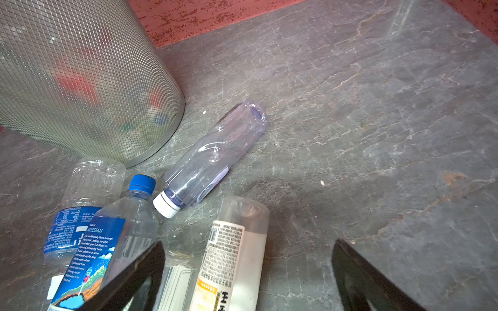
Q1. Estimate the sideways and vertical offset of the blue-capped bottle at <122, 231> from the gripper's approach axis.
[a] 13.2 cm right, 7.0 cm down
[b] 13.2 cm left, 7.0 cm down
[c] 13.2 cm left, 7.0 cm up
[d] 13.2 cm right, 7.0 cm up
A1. b

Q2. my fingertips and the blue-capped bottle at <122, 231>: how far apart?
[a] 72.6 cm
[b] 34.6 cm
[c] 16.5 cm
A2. c

